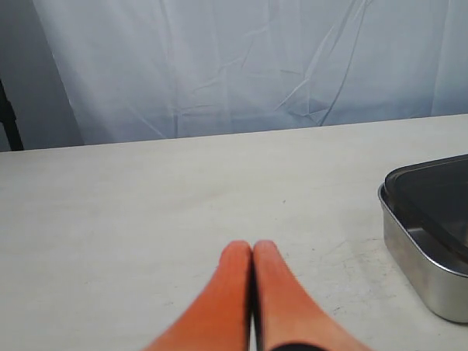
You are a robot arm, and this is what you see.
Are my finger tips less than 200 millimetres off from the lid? nope
